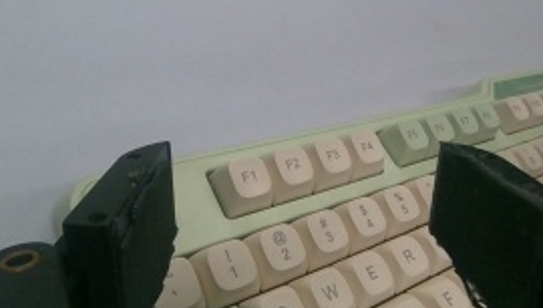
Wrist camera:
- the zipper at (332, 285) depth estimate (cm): not in the image
